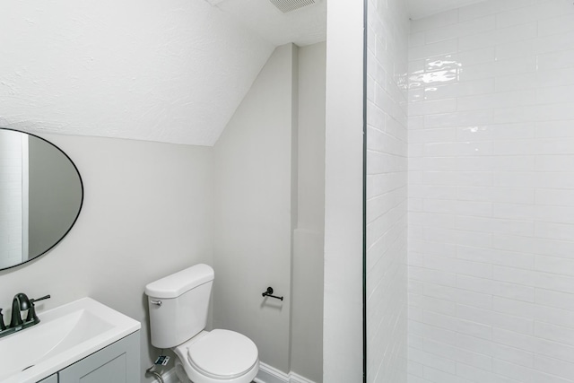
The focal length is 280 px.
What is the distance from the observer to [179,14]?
4.23ft

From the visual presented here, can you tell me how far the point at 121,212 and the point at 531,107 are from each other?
7.08 ft

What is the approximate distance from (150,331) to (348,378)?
1439 millimetres

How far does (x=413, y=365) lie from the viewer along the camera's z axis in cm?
161

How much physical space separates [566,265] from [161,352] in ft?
7.49

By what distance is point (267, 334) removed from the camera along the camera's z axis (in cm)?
195

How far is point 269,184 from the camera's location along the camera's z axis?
6.27 ft

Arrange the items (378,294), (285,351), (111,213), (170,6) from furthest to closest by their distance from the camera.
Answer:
(285,351) > (111,213) > (170,6) > (378,294)

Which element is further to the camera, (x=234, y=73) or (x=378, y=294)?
(x=234, y=73)

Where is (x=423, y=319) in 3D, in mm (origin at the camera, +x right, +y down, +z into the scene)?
(773, 725, 1587)

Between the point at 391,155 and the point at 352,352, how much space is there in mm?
748

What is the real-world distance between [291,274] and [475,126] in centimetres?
134

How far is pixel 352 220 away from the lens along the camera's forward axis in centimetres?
79

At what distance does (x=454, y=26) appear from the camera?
4.78 feet

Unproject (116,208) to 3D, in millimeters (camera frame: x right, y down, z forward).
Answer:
(-953, 95, 1566)

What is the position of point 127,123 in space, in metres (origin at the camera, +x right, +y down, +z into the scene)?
(-0.86, -0.37, 1.52)

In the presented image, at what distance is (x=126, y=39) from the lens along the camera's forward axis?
1224mm

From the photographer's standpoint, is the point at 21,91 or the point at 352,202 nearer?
the point at 352,202

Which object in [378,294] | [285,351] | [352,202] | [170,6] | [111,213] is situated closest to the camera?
[352,202]

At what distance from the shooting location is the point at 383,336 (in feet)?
3.55

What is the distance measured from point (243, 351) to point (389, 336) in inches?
33.9

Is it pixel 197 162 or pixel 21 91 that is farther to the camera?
pixel 197 162

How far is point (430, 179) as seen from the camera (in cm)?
155
